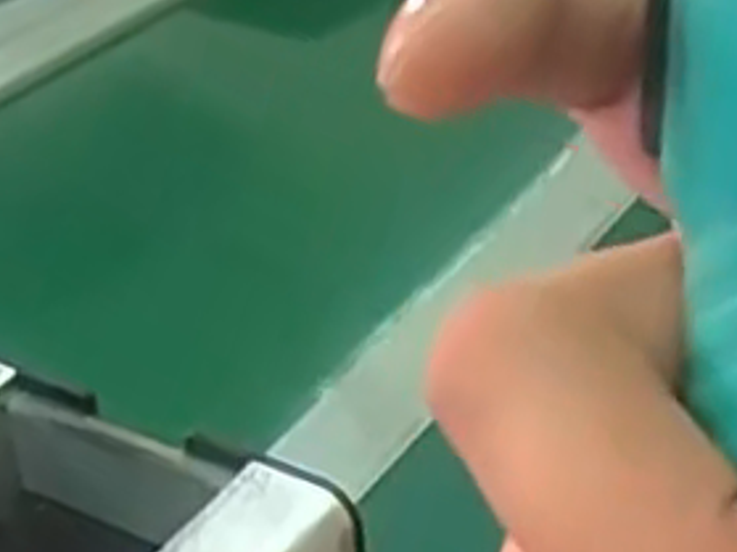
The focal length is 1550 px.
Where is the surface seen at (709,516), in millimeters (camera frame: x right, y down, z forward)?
(29, 20, 129)

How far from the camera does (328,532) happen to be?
0.965 ft

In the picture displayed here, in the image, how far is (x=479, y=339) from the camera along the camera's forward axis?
14.3 cm

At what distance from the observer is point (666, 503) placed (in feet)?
0.427

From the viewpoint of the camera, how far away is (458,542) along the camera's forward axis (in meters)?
0.541

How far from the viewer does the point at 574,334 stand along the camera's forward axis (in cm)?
14.1

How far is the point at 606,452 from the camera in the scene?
0.134m

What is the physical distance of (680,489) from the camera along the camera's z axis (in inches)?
5.15

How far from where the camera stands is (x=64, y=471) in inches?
13.08

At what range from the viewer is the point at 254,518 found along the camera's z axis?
0.951 ft

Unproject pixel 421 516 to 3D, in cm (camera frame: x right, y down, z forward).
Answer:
(1.9, 8.2, 53.6)
